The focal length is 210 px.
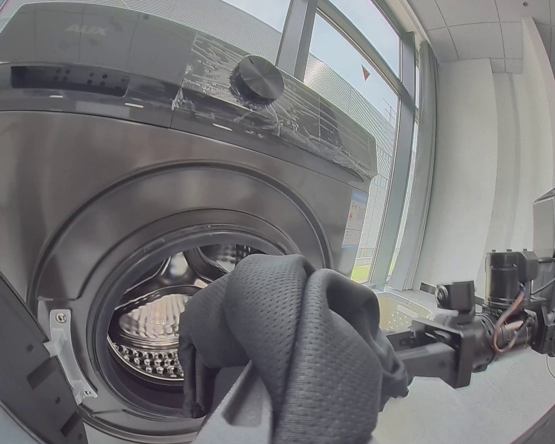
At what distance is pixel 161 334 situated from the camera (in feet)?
1.517

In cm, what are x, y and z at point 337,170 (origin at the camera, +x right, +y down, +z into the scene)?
(9.5, -8.3, 32.2)

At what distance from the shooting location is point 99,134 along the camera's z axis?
13.7 centimetres

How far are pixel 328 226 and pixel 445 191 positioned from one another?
221.8 centimetres

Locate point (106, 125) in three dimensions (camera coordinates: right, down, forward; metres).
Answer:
(-0.145, -0.086, 0.139)

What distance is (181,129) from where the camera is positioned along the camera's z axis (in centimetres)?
17.9

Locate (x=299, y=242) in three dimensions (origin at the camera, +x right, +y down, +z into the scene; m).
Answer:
(0.033, 0.032, 0.314)

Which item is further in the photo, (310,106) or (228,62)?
(310,106)

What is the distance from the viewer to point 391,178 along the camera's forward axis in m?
1.842

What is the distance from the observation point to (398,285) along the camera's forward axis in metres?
1.885

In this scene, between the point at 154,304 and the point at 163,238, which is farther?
the point at 154,304

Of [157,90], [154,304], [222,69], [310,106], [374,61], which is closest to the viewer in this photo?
[157,90]

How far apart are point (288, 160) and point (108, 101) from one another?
0.672ft

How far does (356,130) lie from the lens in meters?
0.346

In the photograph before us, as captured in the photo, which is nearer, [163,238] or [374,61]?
[163,238]

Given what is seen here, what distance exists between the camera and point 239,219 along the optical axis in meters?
0.248

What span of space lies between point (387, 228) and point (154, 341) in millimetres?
2024

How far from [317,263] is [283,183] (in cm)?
15.7

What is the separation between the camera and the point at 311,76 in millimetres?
1045

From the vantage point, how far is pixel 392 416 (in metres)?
0.497

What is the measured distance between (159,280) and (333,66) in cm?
150.8

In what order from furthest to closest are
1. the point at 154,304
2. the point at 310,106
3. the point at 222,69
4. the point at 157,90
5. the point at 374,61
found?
the point at 374,61
the point at 154,304
the point at 310,106
the point at 222,69
the point at 157,90

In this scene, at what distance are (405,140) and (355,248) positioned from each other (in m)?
1.981
